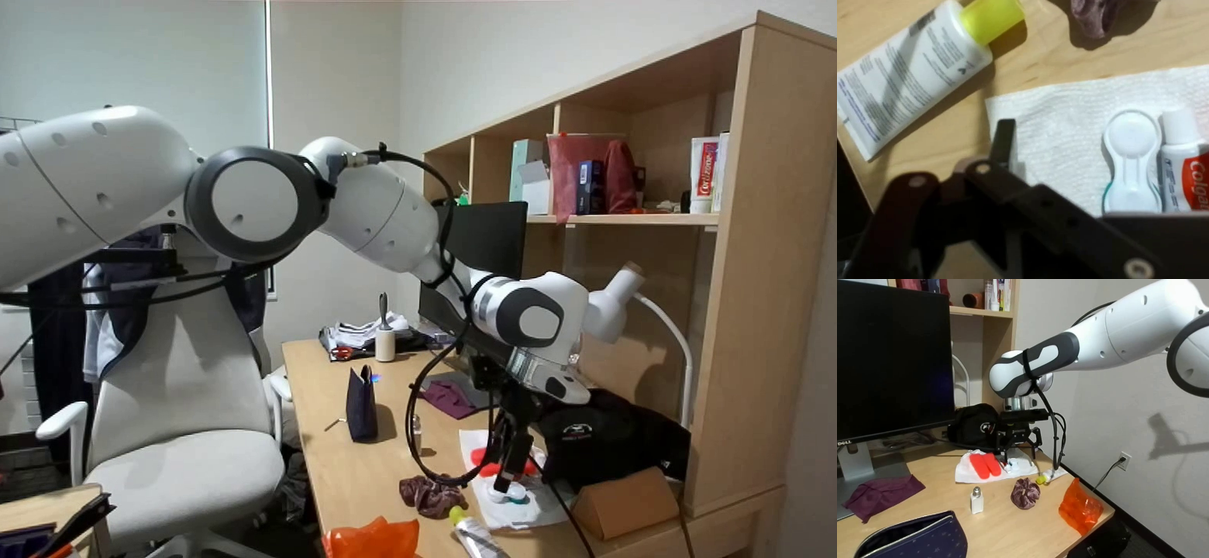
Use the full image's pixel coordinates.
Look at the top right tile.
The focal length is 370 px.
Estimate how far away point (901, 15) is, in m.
0.216
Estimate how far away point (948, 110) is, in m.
0.216
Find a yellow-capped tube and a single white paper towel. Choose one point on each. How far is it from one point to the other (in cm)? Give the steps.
Yellow-capped tube: at (906, 77), depth ≈ 19.7 cm
Single white paper towel: at (1052, 127), depth ≈ 21.0 cm
Offset in the image plane ≈ 8.3 cm
Depth offset = 21.0 − 19.7 = 1.3 cm
Straight-line distance = √(offset in the image plane² + depth offset²) = √(8.3² + 1.3²) = 8.4 cm
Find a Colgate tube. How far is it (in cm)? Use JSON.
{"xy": [1191, 175], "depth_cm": 19.0}
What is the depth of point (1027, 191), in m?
0.097
